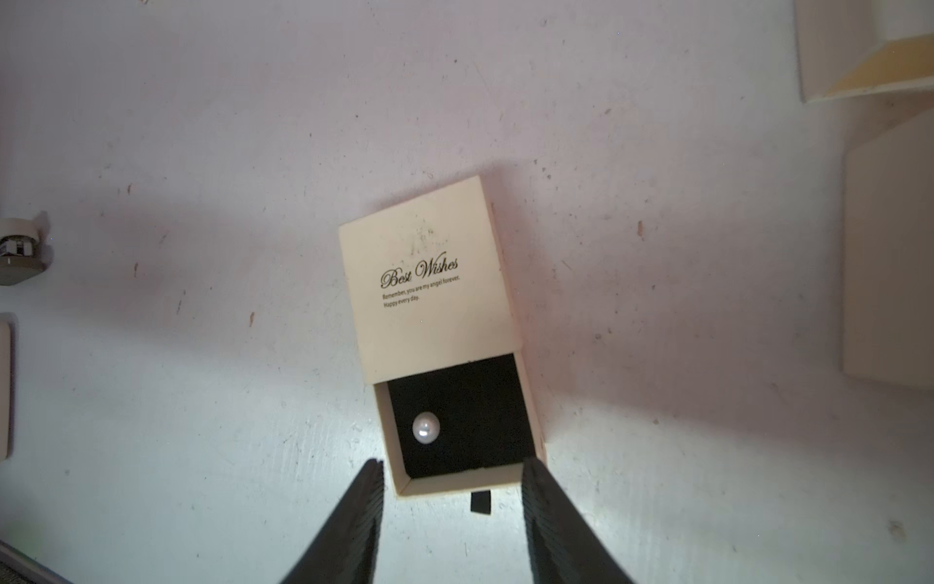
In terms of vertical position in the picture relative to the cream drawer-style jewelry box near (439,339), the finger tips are further down.
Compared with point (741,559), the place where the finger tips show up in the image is higher.
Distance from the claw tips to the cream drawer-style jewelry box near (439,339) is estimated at 7cm.
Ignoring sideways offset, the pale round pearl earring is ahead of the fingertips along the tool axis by 5cm.
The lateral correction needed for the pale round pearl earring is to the left.
